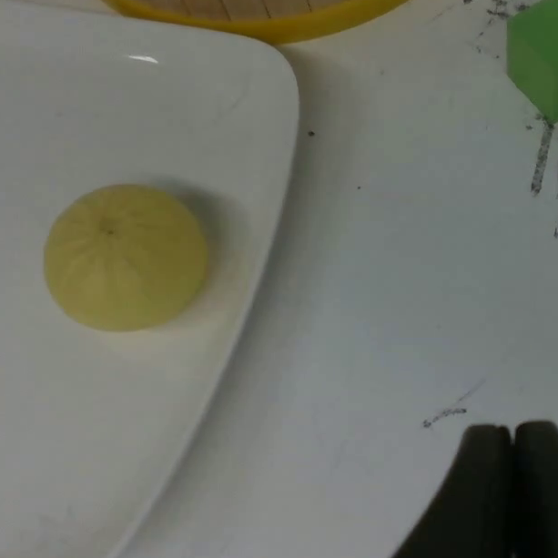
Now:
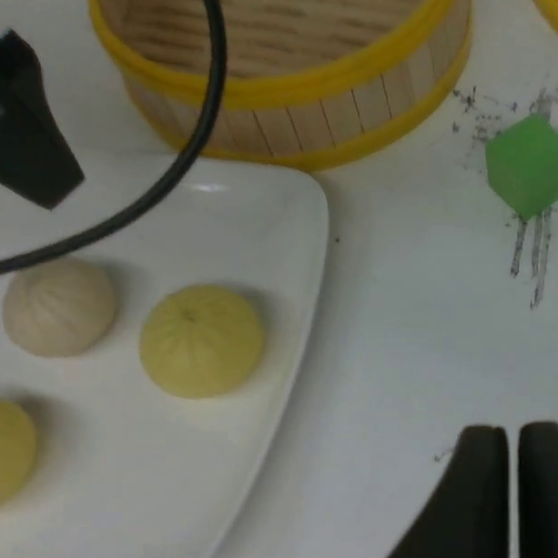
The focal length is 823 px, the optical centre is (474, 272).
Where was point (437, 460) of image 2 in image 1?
[428, 426]
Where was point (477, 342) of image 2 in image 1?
[484, 277]
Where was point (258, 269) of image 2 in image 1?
[207, 167]
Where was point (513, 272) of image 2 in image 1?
[534, 189]
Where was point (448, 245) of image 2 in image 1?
[452, 149]
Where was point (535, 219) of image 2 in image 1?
out of view
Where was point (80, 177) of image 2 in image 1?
moved
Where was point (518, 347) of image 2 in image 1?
[536, 286]
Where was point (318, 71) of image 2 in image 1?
out of view
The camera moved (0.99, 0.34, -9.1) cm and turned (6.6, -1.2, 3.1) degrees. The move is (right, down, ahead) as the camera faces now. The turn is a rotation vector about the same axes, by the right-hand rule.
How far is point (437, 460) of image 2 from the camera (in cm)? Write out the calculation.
In image 1: (428, 426)
Lens distortion: small
Without the rotation = (428, 426) rotated by (-6.6, 1.2, -3.1) degrees = (455, 528)
Disparity in y = 528 - 460 = 68 px
Pixels from centre = 528 - 272 = 256 px
Depth = (focal length · move down - pixels from centre · move ahead) / disparity = (823 · 0.34 - 256 · (-9.1)) / 68 = (279.82 - (-2329.6)) / 68 = 2609.42 / 68 = 38.4 cm
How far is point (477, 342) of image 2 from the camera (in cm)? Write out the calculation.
In image 1: (484, 277)
Lens distortion: small
Without the rotation = (484, 277) rotated by (-6.6, 1.2, -3.1) degrees = (504, 371)
Disparity in y = 371 - 342 = 29 px
Pixels from centre = 371 - 272 = 99 px
Depth = (focal length · move down - pixels from centre · move ahead) / disparity = (823 · 0.34 - 99 · (-9.1)) / 29 = (279.82 - (-900.9)) / 29 = 1180.72 / 29 = 40.7 cm
